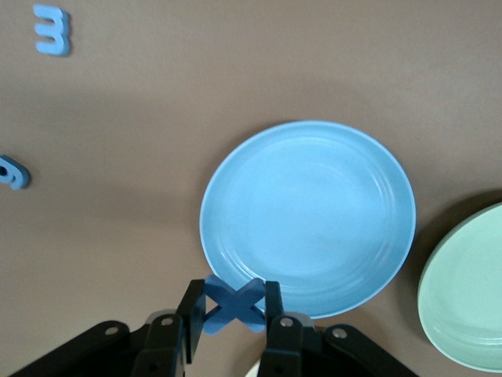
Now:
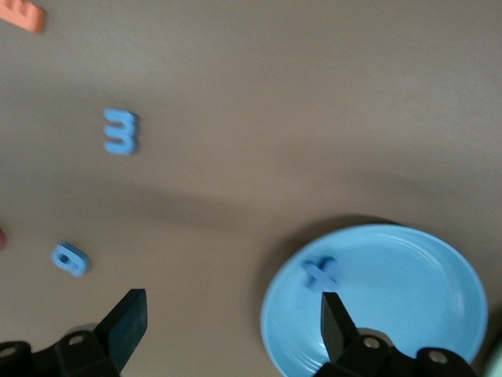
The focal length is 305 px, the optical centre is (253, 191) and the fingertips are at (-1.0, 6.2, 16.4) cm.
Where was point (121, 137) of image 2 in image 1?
[52, 36]
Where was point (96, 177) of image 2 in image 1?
[31, 82]
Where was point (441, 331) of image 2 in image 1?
[375, 232]
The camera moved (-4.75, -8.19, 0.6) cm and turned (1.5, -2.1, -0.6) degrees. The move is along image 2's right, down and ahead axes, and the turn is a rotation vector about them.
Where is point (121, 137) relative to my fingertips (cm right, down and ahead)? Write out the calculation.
Same point in image 1: (52, 36)
Lens distortion: small
Without the rotation = (52, 36) rotated by (-1.5, 2.1, 0.6) degrees = (72, 47)
Disparity in y = 47 − 137 = -90 px
Pixels from centre = 47 − 191 = -144 px
Depth = (focal length × move down − pixels from centre × move ahead) / disparity = (305 × (-8.19) − (-144) × 0.6) / (-90) = (-2497.95 − (-86.4)) / (-90) = -2411.55 / (-90) = 26.8 cm
Right of the camera = (x − centre x) × depth / focal length = (121 − 253) × 26.8 / 305 = -11.6 cm
Down from the camera = (y − centre y) × depth / focal length = (137 − 191) × 26.8 / 305 = -4.7 cm
Offset = (right, down, depth) − fingertips = (-11.6, -4.7, 26.8) − (-1.0, 6.2, 16.4) = (-10.6, -10.9, 10.4) cm
Between the fingers? no
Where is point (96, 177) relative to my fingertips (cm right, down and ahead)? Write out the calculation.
Same point in image 1: (31, 82)
Lens distortion: small
Without the rotation = (31, 82) rotated by (-1.5, 2.1, 0.6) degrees = (51, 91)
Disparity in y = 91 − 177 = -86 px
Pixels from centre = 91 − 191 = -100 px
Depth = (focal length × move down − pixels from centre × move ahead) / disparity = (305 × (-8.19) − (-100) × 0.6) / (-86) = (-2497.95 − (-60)) / (-86) = -2437.95 / (-86) = 28.3 cm
Right of the camera ≈ -14.7 cm
Down from the camera ≈ -1.3 cm
Offset = (right, down, depth) − fingertips = (-14.7, -1.3, 28.3) − (-1.0, 6.2, 16.4) = (-13.7, -7.5, 11.9) cm
Between the fingers? no
